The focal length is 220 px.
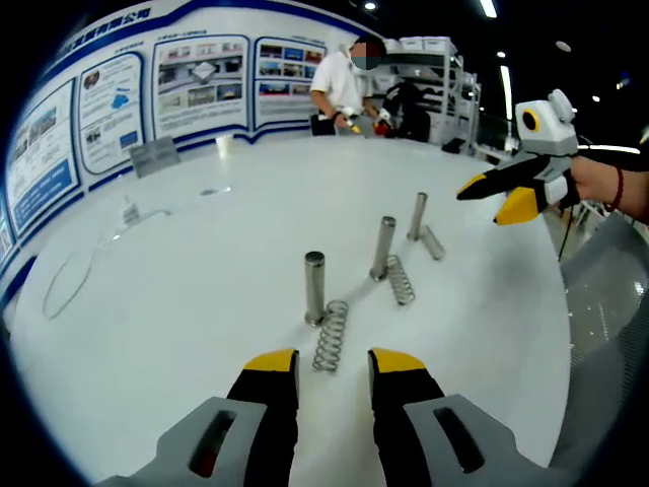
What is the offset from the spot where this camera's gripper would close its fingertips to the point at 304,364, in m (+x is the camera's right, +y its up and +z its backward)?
(-0.020, -0.016, -0.009)

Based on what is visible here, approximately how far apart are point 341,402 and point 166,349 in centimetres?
13.2

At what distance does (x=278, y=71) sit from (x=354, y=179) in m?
2.23

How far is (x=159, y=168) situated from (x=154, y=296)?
65.84 inches

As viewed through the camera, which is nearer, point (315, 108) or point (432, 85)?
point (315, 108)

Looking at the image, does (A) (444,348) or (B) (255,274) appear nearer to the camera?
(A) (444,348)

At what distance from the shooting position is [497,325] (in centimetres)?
14.1

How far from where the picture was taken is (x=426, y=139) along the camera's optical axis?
1982 millimetres

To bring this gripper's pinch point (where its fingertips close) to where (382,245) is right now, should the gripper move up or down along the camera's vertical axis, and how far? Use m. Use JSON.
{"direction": "up", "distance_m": 0.062}

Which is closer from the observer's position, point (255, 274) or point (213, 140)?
point (255, 274)

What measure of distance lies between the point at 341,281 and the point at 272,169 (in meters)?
0.41

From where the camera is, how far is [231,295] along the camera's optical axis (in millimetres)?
169

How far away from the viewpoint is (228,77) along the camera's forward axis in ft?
4.55

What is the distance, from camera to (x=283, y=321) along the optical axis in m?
0.15

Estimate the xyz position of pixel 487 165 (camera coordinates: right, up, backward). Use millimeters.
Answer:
(997, 528, -1024)

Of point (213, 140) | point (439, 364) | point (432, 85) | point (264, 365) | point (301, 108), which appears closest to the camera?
point (264, 365)

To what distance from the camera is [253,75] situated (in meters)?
1.53

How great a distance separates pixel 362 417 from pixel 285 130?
102.13 inches

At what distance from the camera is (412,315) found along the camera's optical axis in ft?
0.52

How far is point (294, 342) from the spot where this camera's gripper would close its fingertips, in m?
0.04

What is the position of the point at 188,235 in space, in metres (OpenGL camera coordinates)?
(-0.191, 0.018, -0.245)

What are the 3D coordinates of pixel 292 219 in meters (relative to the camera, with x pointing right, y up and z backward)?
(-0.050, 0.039, -0.281)

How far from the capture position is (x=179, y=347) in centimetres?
12.0

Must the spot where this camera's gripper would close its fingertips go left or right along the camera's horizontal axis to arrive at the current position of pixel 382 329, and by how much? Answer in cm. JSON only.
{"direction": "right", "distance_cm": 3.5}

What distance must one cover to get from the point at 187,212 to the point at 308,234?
226 mm

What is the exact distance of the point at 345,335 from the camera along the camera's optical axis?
14.4 centimetres

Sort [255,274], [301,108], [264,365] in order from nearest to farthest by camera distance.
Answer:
[264,365] → [255,274] → [301,108]
